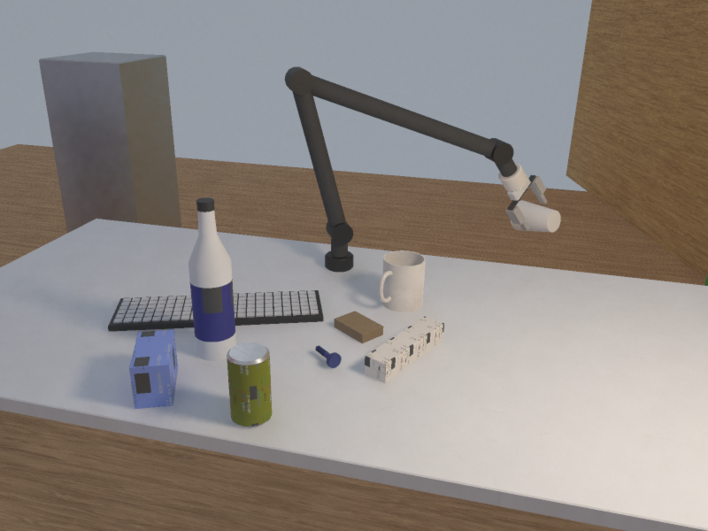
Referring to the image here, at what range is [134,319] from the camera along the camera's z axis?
1316 mm

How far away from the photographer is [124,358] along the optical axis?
1210 mm

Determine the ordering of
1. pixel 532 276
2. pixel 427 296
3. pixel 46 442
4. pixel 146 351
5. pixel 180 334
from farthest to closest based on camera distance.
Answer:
1. pixel 46 442
2. pixel 532 276
3. pixel 427 296
4. pixel 180 334
5. pixel 146 351

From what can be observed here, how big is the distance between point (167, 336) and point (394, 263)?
54.3 centimetres

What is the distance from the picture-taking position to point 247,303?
1.40 m

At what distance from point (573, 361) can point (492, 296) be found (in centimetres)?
30.0

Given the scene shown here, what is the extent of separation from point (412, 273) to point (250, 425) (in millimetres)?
514

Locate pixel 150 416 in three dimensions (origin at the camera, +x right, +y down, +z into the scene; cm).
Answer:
(-33.1, 24.5, 104.9)

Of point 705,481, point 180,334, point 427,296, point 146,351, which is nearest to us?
point 705,481

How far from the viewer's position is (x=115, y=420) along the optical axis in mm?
1045

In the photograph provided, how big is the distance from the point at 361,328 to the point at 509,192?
61.6 centimetres

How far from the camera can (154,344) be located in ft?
3.62

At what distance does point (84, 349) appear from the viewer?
1.24 meters

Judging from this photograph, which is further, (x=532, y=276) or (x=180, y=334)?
(x=532, y=276)

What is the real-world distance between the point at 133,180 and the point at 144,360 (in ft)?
5.28

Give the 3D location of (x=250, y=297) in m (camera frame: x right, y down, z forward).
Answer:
(-0.226, 0.071, 1.420)

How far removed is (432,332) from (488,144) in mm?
553

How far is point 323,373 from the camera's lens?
1174 mm

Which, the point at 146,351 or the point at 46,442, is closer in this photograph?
the point at 146,351

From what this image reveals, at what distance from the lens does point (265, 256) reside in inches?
66.46

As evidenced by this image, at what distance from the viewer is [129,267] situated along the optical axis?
160.3 cm

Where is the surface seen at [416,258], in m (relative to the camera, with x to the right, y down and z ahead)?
(0.139, -0.015, 1.440)

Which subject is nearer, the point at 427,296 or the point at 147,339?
the point at 147,339
